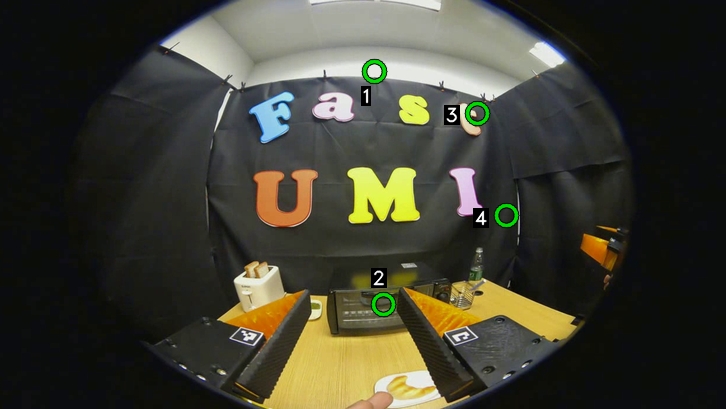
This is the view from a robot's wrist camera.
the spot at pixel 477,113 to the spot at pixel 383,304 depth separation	50.3 centimeters
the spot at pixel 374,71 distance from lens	95.7 centimeters
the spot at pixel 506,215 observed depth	82.7 centimeters
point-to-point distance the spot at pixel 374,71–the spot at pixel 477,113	74.4 centimeters
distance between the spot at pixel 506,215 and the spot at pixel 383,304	89.1 centimeters
